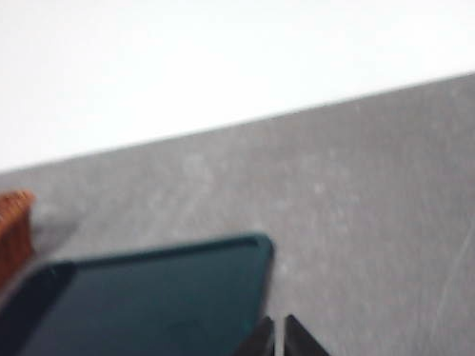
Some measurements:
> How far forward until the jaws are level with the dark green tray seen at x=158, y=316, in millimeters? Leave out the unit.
202
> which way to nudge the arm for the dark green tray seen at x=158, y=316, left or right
left
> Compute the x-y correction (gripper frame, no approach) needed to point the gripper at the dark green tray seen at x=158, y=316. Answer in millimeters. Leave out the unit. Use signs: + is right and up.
(-99, -126)
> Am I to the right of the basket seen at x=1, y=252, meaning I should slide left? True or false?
true
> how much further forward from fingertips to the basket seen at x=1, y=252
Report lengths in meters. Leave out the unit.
0.315
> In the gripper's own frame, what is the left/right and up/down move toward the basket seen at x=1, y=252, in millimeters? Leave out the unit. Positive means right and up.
(-293, -119)
